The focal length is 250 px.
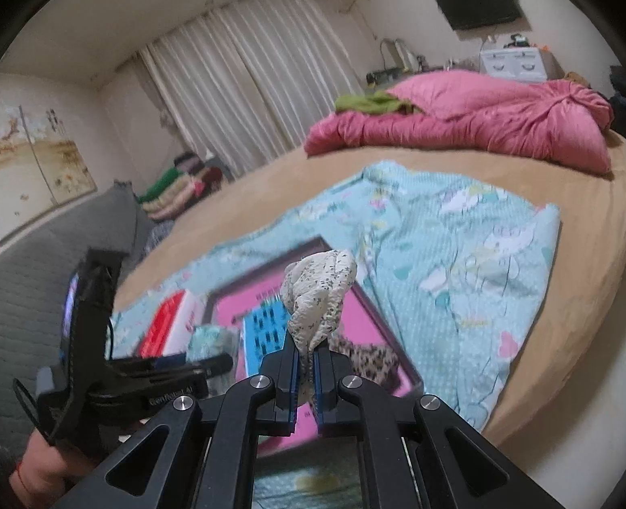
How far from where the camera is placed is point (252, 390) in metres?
0.07

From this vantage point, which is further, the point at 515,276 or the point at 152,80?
the point at 152,80

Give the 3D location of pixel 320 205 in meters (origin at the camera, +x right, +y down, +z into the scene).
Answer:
(0.018, -0.119, 0.606)

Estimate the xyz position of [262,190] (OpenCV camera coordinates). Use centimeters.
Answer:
(-22.0, -28.0, 105.1)

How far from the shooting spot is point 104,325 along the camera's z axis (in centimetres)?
10.2

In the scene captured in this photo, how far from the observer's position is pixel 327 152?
1.09 metres

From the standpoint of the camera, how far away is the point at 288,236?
0.55 meters

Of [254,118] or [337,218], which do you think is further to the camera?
[254,118]

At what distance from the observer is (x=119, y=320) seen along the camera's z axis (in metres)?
0.64

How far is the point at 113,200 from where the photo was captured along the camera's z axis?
1.36 metres

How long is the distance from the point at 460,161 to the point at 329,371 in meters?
0.58

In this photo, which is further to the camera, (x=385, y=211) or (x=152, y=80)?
(x=152, y=80)

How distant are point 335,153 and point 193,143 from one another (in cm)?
214.7

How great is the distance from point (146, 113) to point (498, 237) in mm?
3298

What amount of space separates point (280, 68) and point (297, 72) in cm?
21.2

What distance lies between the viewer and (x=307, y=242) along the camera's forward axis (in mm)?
420

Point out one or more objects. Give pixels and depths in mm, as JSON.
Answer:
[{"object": "white speckled scrunchie", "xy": [319, 298], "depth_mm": 110}]

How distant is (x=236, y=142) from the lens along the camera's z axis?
8.452 ft
